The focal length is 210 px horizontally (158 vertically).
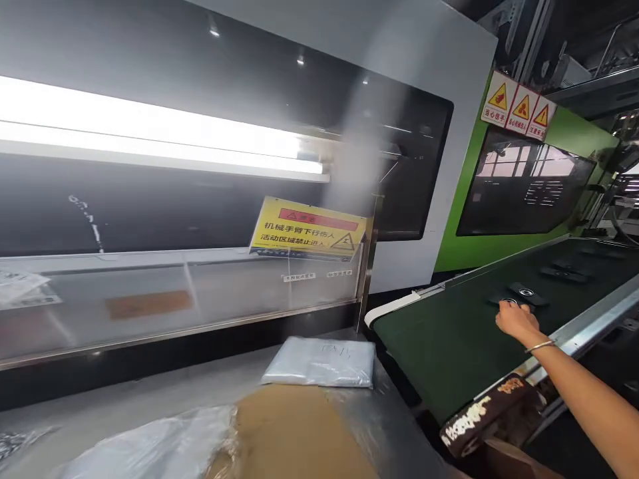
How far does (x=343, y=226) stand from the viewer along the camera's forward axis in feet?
2.14

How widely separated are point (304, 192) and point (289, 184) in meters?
0.07

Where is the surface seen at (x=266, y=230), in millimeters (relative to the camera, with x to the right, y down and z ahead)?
(-128, -31, 620)

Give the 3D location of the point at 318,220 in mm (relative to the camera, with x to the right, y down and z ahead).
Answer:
(1, -73, 631)

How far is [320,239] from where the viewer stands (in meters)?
0.66

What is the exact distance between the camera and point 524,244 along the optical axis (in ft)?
2.79

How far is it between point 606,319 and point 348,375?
72.8 cm

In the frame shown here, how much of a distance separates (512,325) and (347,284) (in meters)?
0.52

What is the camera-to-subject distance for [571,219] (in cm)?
99.6

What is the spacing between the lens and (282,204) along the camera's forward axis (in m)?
0.60

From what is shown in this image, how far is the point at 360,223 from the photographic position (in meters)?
0.66

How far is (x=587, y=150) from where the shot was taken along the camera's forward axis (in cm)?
76.4

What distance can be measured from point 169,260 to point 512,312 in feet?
2.61

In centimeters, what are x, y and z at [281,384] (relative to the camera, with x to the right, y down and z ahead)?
(-10.3, 56.0, 68.1)

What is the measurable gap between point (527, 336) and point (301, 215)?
62.0 centimetres

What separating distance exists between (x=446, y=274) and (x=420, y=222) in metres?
0.40

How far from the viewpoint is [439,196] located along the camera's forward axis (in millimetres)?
688

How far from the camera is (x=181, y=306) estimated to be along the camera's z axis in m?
0.70
